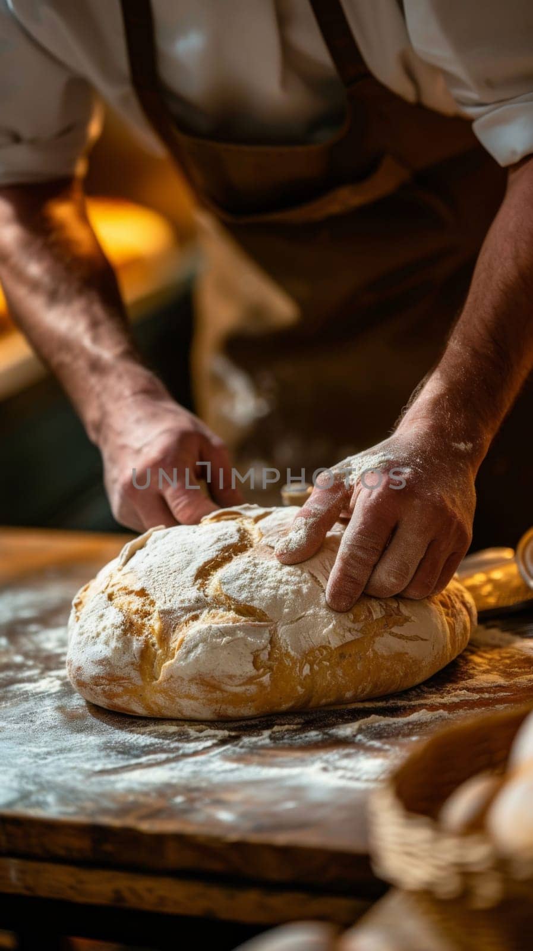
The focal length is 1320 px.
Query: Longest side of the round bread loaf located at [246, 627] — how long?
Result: Roughly 32.0 cm.
